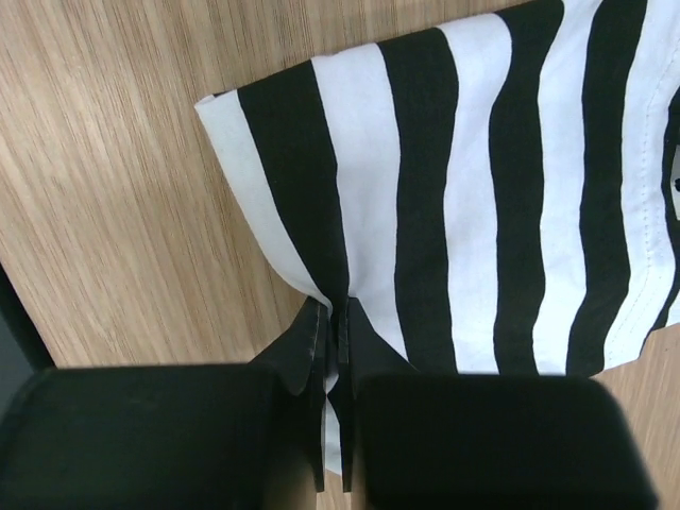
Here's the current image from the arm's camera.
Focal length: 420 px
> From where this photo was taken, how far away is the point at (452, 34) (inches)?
around 5.0 inches
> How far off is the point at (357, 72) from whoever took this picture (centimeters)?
around 12.5 centimeters
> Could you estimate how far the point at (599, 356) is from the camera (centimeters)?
around 20.0 centimeters
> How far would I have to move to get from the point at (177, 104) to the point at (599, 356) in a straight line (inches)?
around 8.3 inches
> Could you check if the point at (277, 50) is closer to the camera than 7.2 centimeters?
no
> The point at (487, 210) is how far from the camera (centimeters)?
around 15.6 centimeters
